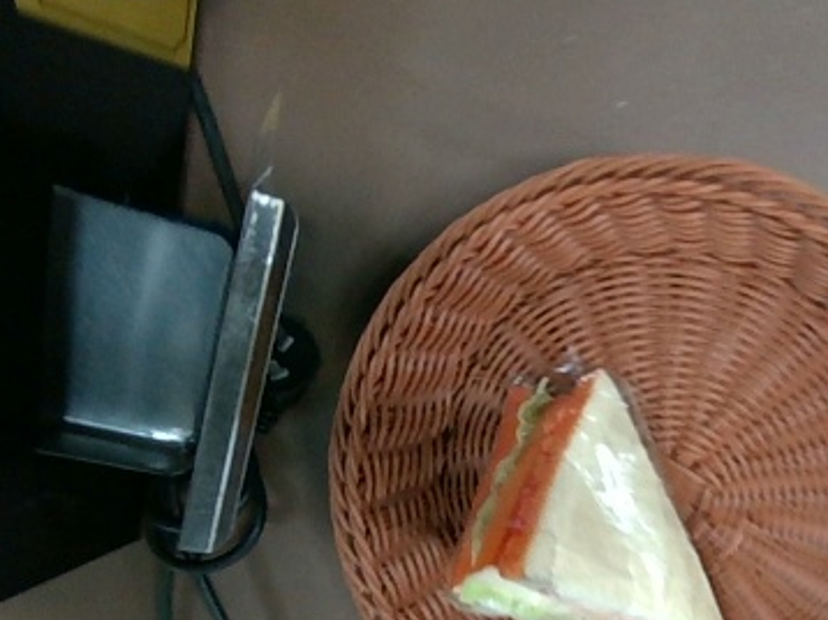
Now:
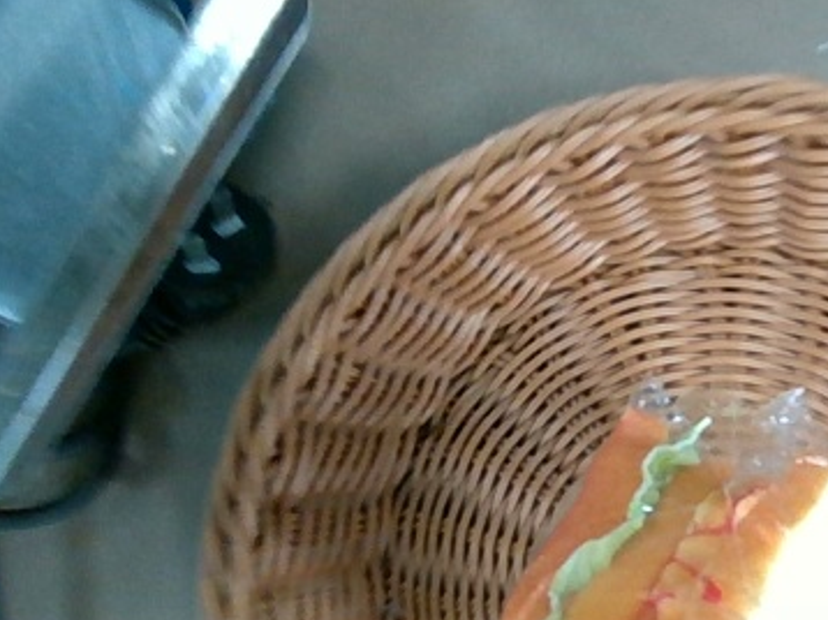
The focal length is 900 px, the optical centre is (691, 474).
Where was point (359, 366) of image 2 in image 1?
[392, 410]
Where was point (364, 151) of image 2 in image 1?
[351, 266]
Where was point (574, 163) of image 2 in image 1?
[478, 250]
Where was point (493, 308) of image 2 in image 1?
[462, 346]
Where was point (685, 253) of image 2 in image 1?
[572, 273]
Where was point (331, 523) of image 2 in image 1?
[407, 510]
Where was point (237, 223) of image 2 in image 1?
[290, 340]
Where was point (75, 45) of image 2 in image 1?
[171, 274]
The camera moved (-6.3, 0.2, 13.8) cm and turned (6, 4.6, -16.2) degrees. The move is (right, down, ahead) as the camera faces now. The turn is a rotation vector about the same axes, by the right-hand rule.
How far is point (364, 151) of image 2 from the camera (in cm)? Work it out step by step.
Match in image 1: (351, 266)
Lens distortion: small
With the camera's turn undone = (351, 266) rotated by (-6, -4.6, 16.2) degrees = (336, 261)
Parallax in y = 261 - 151 = 110 px
Pixels from centre = 261 - 474 = -213 px
Depth = (focal length · move down - pixels from centre · move ahead) / parallax = (900 · 0.2 - (-213) · 13.8) / 110 = (180 - (-2939.4)) / 110 = 3119.4 / 110 = 28.4 cm
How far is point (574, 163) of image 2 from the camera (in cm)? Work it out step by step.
Match in image 1: (478, 250)
Lens distortion: small
With the camera's turn undone = (478, 250) rotated by (-6, -4.6, 16.2) degrees = (465, 283)
Parallax in y = 283 - 163 = 120 px
Pixels from centre = 283 - 474 = -191 px
Depth = (focal length · move down - pixels from centre · move ahead) / parallax = (900 · 0.2 - (-191) · 13.8) / 120 = (180 - (-2635.8)) / 120 = 2815.8 / 120 = 23.5 cm
